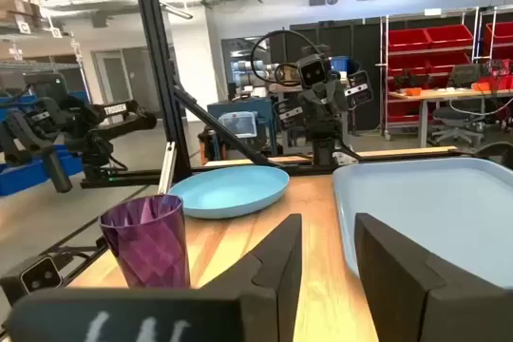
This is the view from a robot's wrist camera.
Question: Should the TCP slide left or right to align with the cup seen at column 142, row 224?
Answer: left

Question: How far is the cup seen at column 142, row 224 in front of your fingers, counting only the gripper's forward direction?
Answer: 17.6 centimetres

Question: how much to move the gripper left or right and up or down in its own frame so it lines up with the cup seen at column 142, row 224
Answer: left 16.9 centimetres, then down 10.3 centimetres

